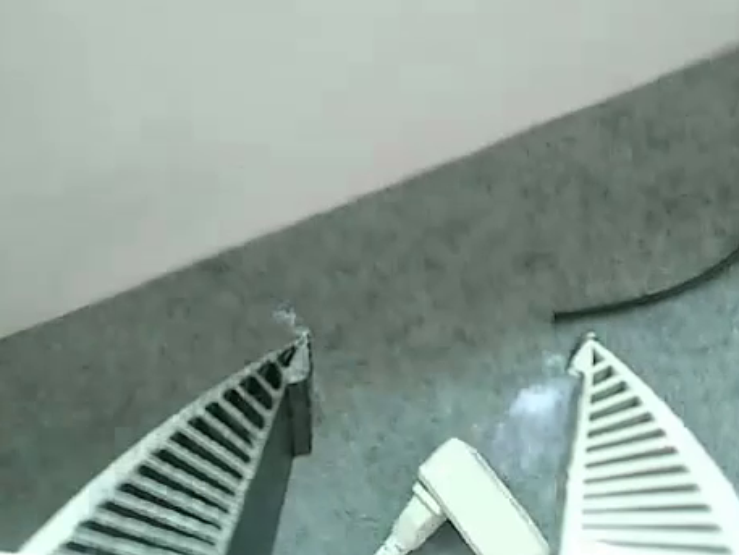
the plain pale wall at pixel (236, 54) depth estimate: 26.8 cm
